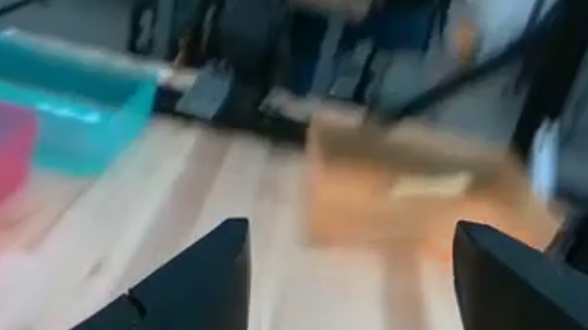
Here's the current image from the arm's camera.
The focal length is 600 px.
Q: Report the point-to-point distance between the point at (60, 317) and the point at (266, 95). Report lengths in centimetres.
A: 42.6 centimeters.
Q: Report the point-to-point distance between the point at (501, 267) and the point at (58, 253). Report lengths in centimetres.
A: 46.6 centimeters.
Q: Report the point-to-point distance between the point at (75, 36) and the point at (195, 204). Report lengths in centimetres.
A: 318.9 centimeters.
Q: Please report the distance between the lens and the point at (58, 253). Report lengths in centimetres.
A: 49.2 centimeters.
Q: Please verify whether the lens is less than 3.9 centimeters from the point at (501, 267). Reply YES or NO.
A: NO.
